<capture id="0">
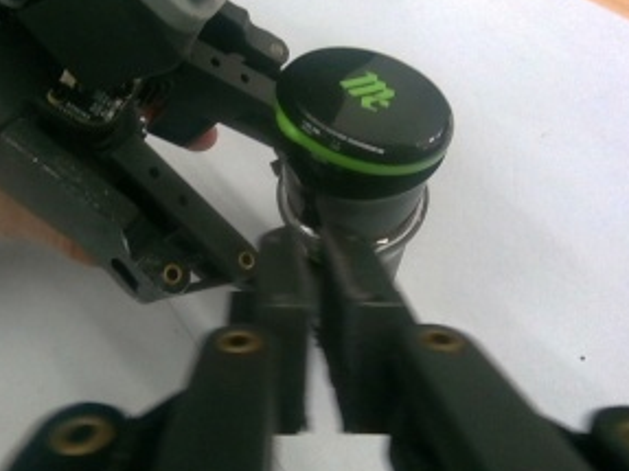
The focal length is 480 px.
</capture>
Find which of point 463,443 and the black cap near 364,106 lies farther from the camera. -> The black cap near 364,106.
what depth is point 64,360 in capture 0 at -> About 18.6 cm.
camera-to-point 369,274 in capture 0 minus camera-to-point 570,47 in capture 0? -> About -19.4 cm.
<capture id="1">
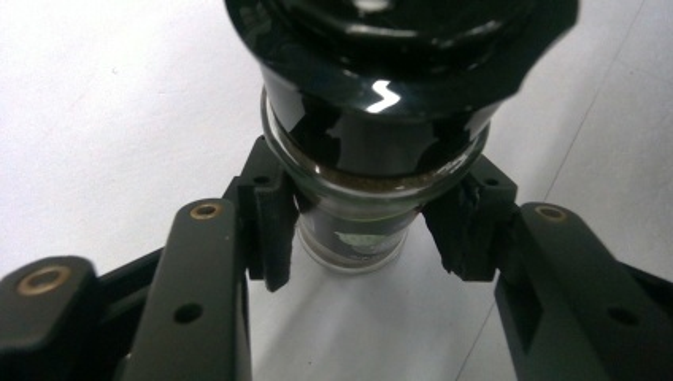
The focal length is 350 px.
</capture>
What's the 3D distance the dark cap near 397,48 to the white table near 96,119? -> About 16.7 cm.
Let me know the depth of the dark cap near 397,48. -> About 3.3 cm.
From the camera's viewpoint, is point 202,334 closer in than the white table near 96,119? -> Yep.
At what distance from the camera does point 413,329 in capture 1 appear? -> About 12.0 cm.
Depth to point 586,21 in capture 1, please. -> About 17.9 cm.
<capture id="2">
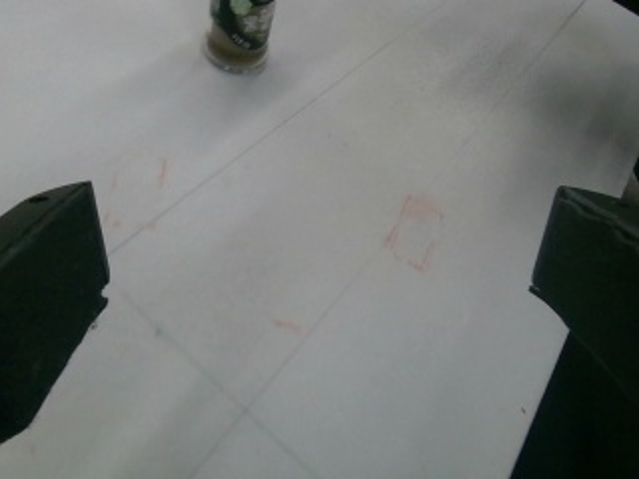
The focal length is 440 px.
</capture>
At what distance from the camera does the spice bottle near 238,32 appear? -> About 24.8 cm.
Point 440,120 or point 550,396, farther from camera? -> Point 440,120.
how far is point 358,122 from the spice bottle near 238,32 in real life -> About 9.1 cm.
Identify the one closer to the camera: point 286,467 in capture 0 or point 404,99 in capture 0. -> Point 404,99 in capture 0.
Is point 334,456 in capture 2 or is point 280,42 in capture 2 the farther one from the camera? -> Point 280,42 in capture 2.
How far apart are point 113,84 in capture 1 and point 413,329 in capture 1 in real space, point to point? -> About 17.0 cm.
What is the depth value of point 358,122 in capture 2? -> About 28.1 cm.
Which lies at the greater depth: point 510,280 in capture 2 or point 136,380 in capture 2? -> Point 510,280 in capture 2.
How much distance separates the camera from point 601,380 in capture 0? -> About 18.7 cm.
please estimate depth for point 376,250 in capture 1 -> About 9.1 cm.
